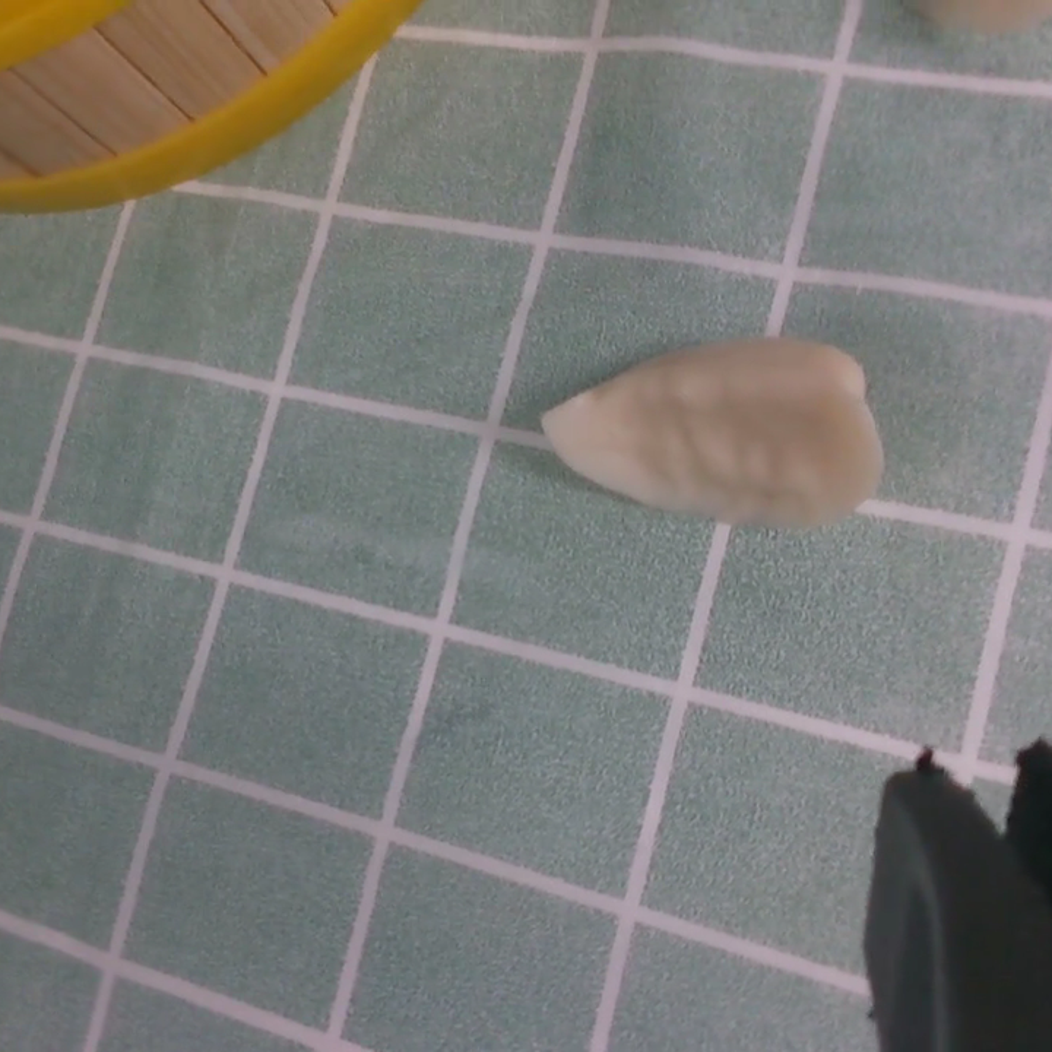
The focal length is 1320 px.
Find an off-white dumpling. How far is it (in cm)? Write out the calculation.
Position in the image: (718, 430)
Edge pixels: (544, 433), (878, 433)
Apparent size = 878 - 544 = 334 px
Actual size: about 5.9 cm
Depth = focal length * actual size / apparent size = 1320 * 5.9 / 334 = 23.3 cm
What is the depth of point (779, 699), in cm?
23.6
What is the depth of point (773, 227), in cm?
25.1
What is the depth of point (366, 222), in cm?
27.9
